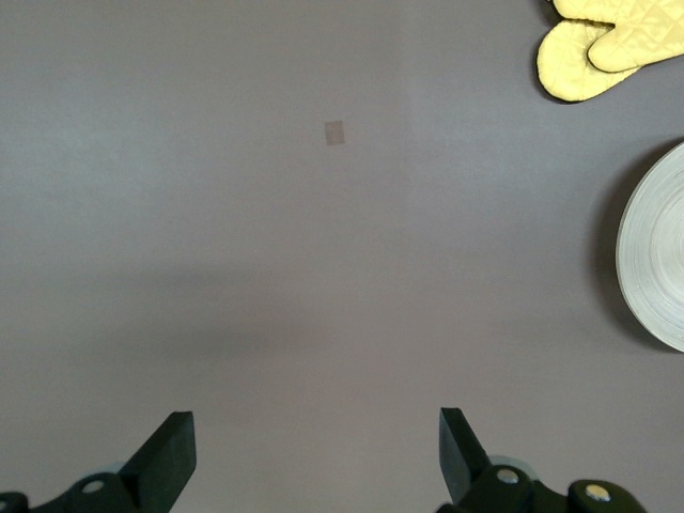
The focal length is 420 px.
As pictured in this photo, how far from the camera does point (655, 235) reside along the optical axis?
53.4 cm

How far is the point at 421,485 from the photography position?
24.14 inches

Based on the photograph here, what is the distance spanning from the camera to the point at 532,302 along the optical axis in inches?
22.48

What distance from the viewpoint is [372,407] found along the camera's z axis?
0.596 meters

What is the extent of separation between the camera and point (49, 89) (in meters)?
0.536

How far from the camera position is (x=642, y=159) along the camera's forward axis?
541 mm

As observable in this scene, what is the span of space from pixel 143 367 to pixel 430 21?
608 millimetres

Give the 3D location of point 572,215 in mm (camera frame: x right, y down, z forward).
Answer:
(305, -62, 553)

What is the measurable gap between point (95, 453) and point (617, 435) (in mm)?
770

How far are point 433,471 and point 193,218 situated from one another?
50.1cm

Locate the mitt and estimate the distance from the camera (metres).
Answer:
(600, 47), 0.499 metres

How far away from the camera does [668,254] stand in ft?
1.774

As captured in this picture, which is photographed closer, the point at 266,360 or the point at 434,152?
the point at 434,152

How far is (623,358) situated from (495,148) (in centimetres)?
35.0

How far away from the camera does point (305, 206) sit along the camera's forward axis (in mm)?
554

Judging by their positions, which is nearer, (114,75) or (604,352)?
(114,75)

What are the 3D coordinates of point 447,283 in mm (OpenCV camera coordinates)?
(140, 31, 568)
